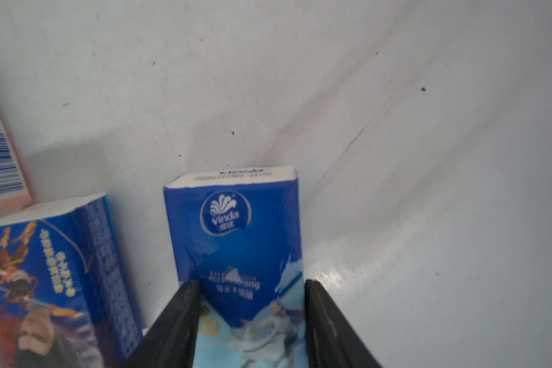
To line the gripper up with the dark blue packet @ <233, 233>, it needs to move 7 mm to the left.
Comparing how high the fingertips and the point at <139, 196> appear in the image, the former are lower.
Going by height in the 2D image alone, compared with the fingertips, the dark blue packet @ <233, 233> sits higher.
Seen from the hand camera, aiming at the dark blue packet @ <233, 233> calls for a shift up.
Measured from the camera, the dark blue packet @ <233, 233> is 79 mm away.
